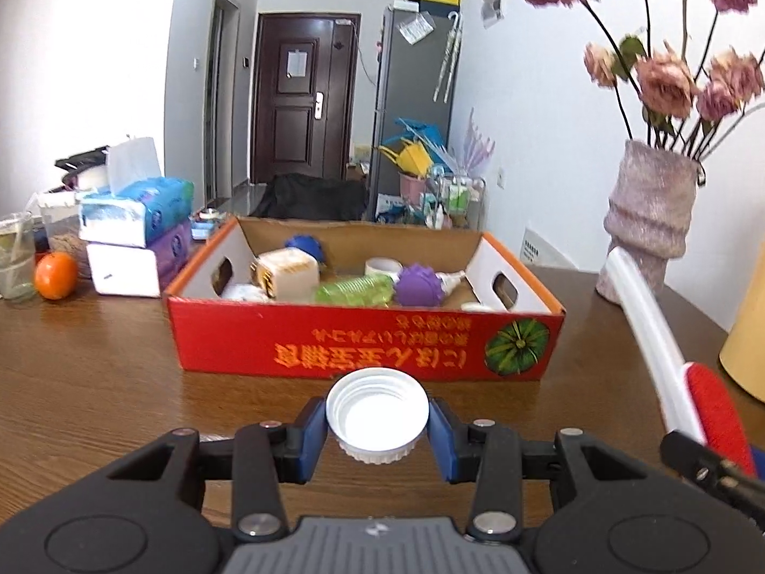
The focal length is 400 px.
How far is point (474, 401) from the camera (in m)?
0.318
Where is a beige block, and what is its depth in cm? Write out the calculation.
Location: (285, 272)
Opposite edges: (255, 274), (319, 276)
Size in pixels = √((319 − 255)² + (276 − 274)²) = 64 px
Real size ≈ 5.8 cm
Distance from the camera = focal length × real size / size in pixels = 400 × 5.8 / 64 = 36.2 cm
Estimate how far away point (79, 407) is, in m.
0.252
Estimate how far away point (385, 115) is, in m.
2.732
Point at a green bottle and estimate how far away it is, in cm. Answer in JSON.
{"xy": [354, 290], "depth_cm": 41.5}
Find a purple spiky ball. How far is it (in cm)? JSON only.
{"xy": [420, 283], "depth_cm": 41.5}
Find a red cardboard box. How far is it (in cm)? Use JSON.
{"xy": [327, 350], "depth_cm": 31.2}
